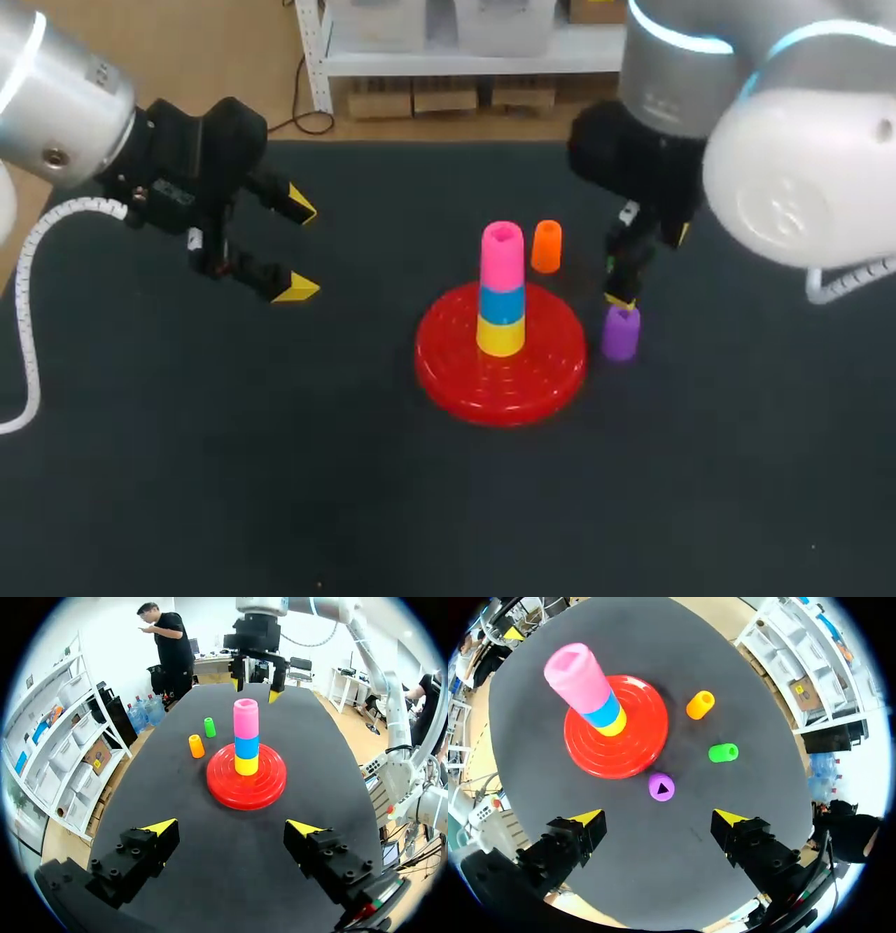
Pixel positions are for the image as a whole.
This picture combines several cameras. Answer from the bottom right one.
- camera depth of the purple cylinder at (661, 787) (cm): 18.1
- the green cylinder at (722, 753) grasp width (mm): 26
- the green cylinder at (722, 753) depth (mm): 199
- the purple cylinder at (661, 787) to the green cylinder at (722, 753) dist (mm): 98
